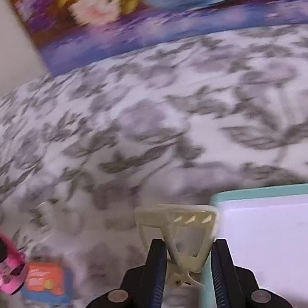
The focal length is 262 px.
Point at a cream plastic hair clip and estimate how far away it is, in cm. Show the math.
Pixel: (181, 234)
Opposite edges: (175, 204), (175, 284)
Apparent size = 284 - 204 = 80 px
Physical size ≈ 4.4 cm
Distance from the camera = focal length · physical size / apparent size = 262 · 4.4 / 80 = 14.4 cm
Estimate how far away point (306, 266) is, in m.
0.178
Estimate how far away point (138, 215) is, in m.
0.147
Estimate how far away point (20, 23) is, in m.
0.333
